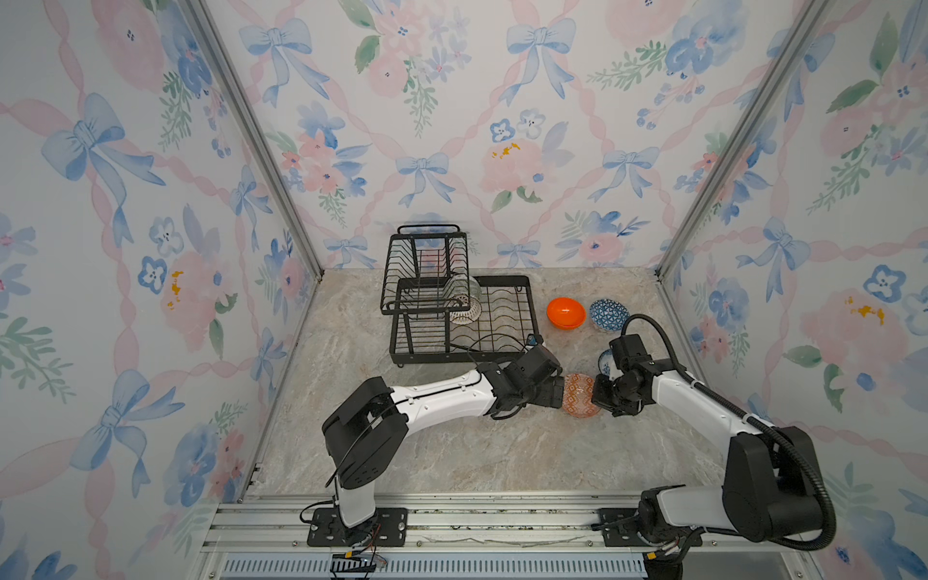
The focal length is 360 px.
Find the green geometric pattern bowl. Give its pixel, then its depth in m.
(472, 287), 1.102 m
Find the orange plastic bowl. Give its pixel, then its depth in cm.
(565, 313), 106.8 cm
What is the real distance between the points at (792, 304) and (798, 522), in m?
0.52
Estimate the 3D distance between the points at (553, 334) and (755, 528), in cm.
66.9
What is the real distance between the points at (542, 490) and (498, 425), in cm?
17.5
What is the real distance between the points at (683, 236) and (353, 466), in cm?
111.4
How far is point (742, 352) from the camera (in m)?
0.91
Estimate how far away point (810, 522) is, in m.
0.43
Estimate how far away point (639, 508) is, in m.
0.69
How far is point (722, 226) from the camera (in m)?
0.97
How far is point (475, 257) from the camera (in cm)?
121.9
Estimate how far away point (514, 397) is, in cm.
61.5
